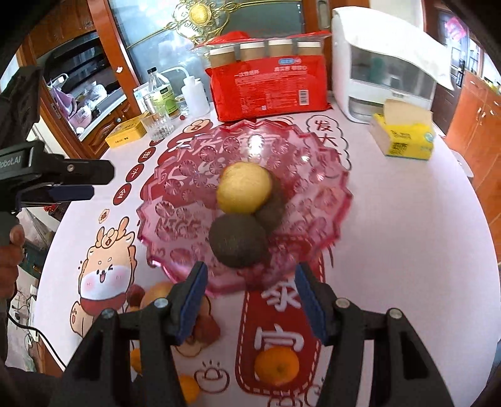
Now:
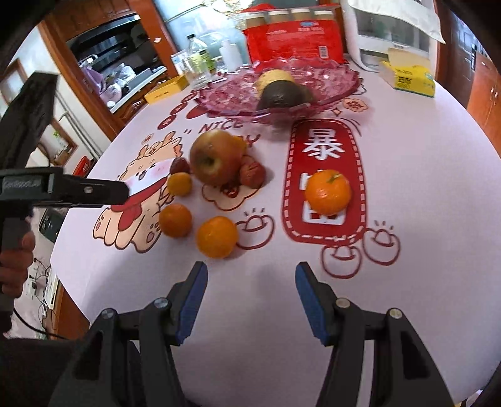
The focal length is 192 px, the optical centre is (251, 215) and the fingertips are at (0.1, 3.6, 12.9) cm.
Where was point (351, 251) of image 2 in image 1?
[295, 403]
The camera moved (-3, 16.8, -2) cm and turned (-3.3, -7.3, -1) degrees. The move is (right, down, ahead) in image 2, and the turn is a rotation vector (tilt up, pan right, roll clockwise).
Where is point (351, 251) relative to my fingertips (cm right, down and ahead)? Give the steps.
In image 1: (295, 403)
Lens distortion: too large to triangulate
Depth ≈ 15.8 cm
Right of the camera ≈ 9.3 cm
Down from the camera ≈ 3.3 cm
Offset = (right, down, depth) − fingertips = (9.3, 3.3, 15.8) − (0.1, 3.6, 12.9) = (9.2, -0.3, 2.9) cm
If I closed now, would that point be between the fingertips? no
